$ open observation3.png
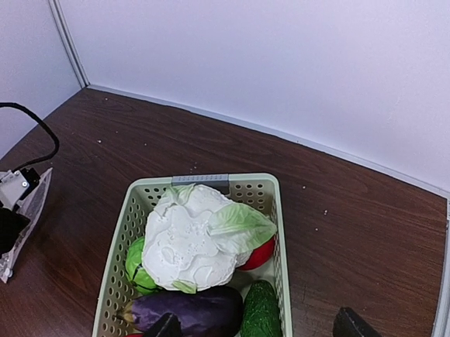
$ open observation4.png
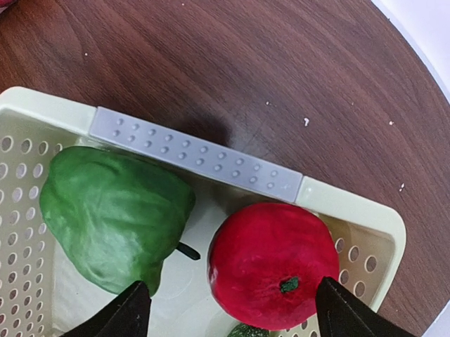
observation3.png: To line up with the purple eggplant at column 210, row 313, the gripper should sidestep left.
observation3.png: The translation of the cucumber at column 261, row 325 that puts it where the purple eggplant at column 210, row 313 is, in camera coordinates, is 52 millimeters left, 11 millimeters up and 4 millimeters forward.
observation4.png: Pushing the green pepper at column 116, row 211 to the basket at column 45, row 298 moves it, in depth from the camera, farther
